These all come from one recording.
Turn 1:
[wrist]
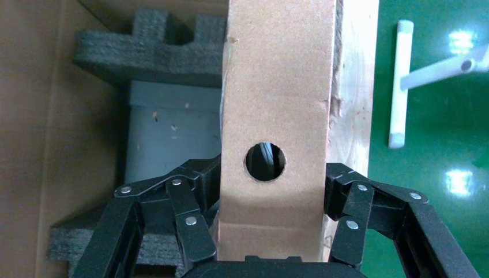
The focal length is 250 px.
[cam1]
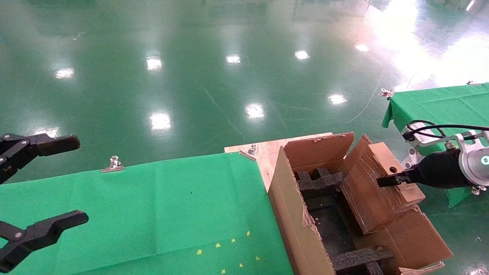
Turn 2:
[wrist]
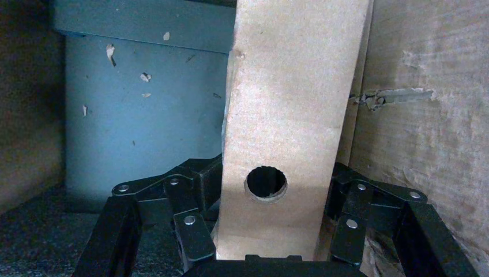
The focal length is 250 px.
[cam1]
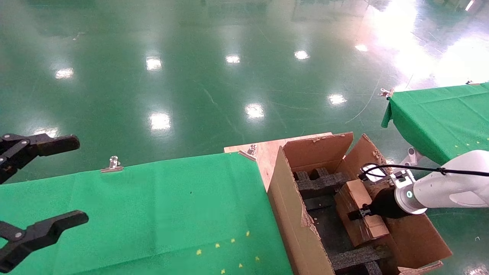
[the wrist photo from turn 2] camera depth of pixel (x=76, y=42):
0.24 metres.
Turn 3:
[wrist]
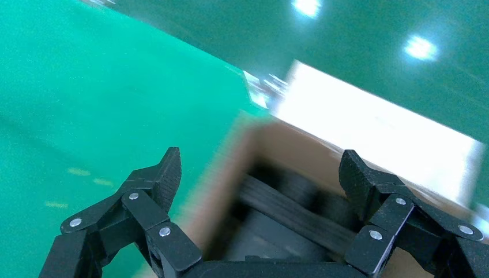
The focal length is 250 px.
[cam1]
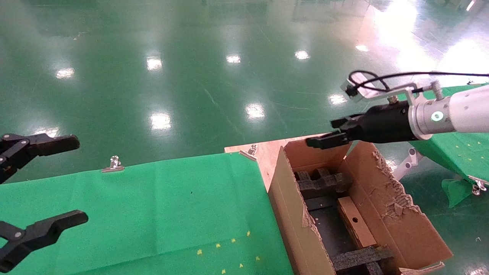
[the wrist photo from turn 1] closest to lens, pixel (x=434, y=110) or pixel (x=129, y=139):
Pixel (x=129, y=139).
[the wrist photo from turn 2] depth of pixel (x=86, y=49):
0.24 metres.
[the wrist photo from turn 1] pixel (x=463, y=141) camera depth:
1.27 metres.
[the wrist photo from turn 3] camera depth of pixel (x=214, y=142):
0.52 metres.
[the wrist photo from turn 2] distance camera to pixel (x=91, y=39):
0.24 metres.
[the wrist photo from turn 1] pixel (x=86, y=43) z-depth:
0.34 metres.
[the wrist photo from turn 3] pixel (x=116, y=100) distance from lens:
0.56 metres.
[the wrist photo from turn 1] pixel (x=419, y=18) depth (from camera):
1.18 metres.
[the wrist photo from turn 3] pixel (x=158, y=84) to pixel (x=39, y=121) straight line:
0.28 metres.
